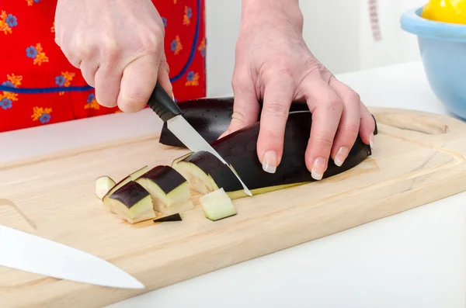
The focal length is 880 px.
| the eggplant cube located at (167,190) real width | 2.8 centimeters |
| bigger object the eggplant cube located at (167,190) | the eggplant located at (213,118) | The eggplant |
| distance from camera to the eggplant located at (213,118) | 72.2 centimeters |
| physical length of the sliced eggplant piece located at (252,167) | 13.9 centimeters |
